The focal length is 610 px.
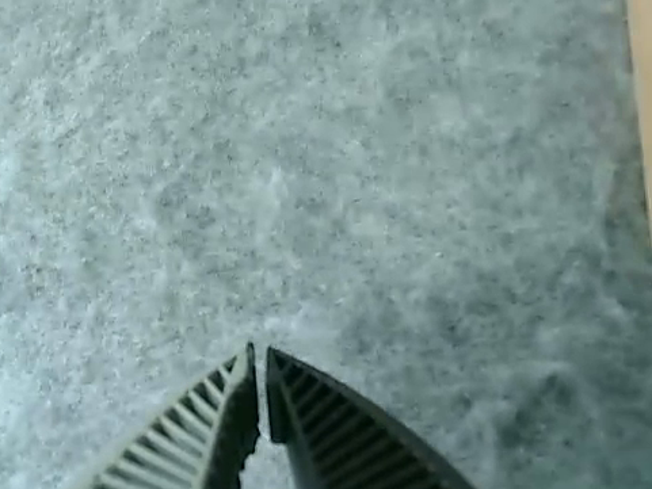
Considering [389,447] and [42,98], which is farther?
[42,98]

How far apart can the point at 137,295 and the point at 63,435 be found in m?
0.043

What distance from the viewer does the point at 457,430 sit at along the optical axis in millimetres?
147

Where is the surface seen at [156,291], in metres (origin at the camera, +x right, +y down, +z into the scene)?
(-0.047, 0.013, 0.167)

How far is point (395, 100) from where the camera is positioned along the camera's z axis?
16.4 centimetres

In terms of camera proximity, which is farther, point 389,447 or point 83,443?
point 83,443

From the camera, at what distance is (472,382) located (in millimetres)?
148

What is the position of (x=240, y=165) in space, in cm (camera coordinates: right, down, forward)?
(-2.4, -2.2, 16.9)

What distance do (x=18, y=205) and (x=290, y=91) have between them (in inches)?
3.43

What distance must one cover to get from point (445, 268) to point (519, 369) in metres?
0.030

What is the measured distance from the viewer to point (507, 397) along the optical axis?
0.479 feet

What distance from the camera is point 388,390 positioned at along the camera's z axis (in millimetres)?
151

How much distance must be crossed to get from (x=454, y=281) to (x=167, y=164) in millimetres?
85

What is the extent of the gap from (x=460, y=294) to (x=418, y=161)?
0.036 m

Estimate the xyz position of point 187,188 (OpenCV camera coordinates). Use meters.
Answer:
(-0.039, -0.015, 0.171)

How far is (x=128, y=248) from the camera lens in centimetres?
17.1

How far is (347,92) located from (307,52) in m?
0.017

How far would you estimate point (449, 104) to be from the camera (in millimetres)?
161

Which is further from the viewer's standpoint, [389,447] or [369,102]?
[369,102]

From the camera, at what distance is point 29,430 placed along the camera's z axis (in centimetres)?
16.7

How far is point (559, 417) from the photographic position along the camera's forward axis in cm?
14.3
